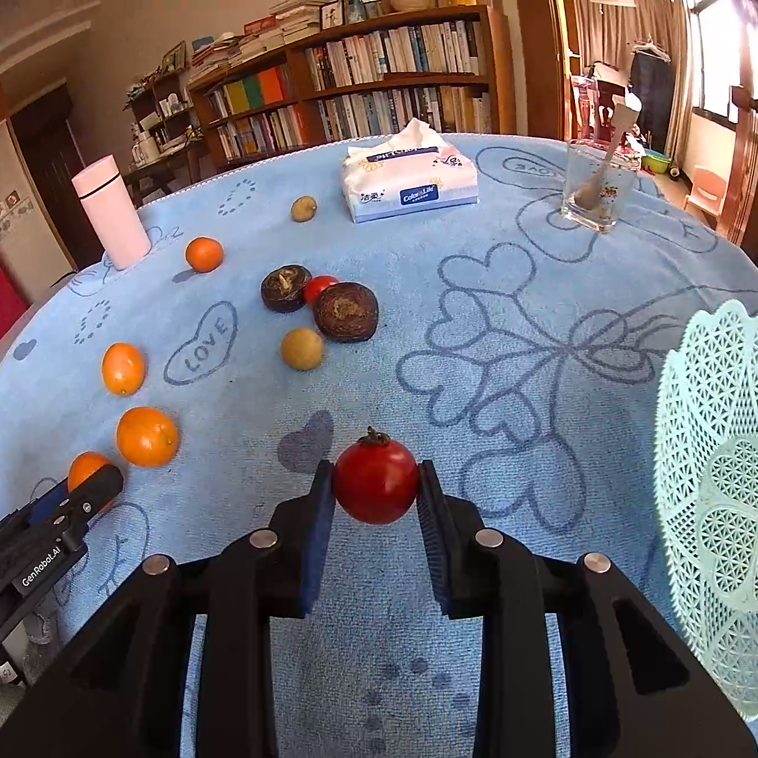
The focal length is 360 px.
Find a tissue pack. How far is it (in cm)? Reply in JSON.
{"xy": [409, 181], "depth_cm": 28.8}
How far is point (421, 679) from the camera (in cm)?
10.4
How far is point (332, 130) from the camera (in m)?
1.251
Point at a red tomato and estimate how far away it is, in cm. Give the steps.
Position in the image: (375, 482)
Opposite edges: (342, 453), (410, 506)
Span in pixels = √((410 - 342)² + (506 - 453)²) = 86 px
Real span ≈ 2.8 cm
Depth = focal length · real span / span in pixels = 360 · 2.8 / 86 = 11.7 cm
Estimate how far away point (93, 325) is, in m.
0.293
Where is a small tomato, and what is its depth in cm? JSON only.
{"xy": [319, 286], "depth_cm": 22.9}
